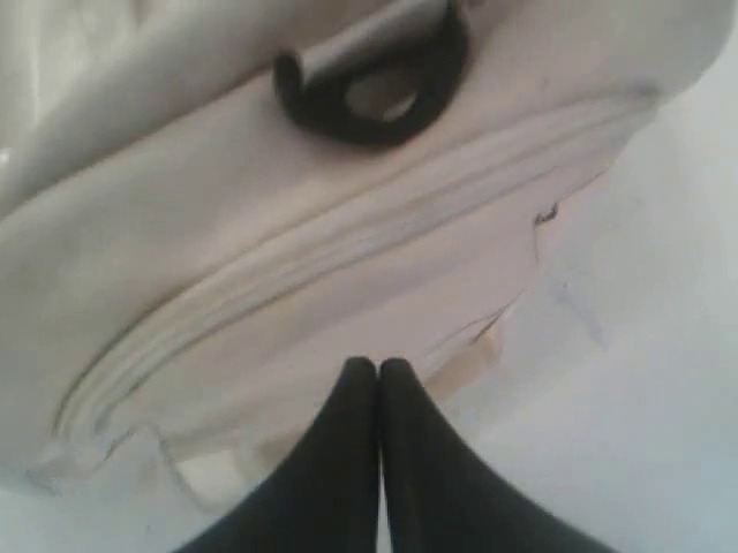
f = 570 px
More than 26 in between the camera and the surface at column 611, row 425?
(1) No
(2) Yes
1
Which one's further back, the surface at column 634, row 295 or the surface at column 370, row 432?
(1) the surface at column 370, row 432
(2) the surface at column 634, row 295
2
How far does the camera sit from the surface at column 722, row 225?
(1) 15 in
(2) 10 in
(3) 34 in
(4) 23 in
1
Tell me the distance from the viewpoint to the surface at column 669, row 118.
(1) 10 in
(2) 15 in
2
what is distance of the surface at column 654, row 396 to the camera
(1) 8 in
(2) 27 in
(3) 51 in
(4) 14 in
4
